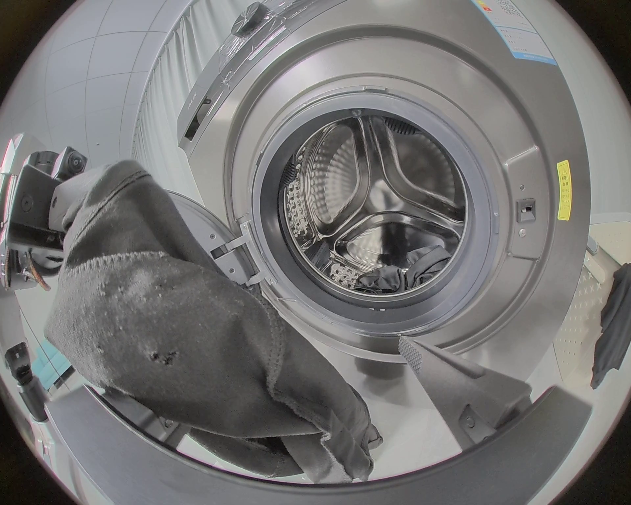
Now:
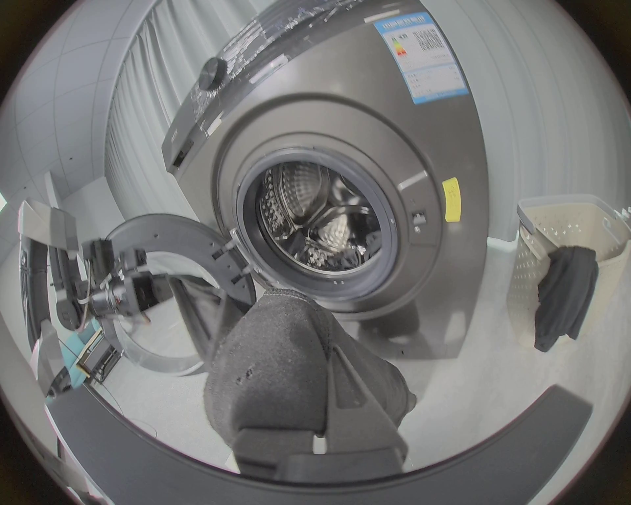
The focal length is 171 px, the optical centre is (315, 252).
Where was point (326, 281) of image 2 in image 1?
[360, 307]
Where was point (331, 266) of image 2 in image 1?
[365, 286]
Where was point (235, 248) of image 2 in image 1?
[244, 247]
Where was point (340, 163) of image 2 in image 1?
[426, 113]
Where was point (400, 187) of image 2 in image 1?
[507, 164]
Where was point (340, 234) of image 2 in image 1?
[370, 250]
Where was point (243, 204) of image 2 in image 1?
[263, 181]
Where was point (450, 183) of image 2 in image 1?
[563, 167]
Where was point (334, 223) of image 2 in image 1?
[366, 236]
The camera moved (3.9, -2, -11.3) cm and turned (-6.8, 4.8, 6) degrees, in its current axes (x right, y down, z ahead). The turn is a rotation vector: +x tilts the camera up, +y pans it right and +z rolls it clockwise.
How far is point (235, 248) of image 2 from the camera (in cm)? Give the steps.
Same point in image 1: (244, 247)
Lens distortion: small
Corrected for the turn = (244, 247) rotated by (6.8, -4.8, -6) degrees = (225, 235)
Shift in y = 235 - 248 = -13 px
Pixels from centre = 235 - 252 = -17 px
Depth = (focal length * move down - pixels from centre * move ahead) / shift = (171 * (-2) - (-17) * (-11.3)) / (-13) = (-342 - 192.1) / (-13) = -534.1 / (-13) = 41.1 cm
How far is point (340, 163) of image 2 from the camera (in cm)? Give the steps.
Same point in image 1: (426, 113)
Lens distortion: too large to triangulate
Depth by eye ~ 20.9 cm
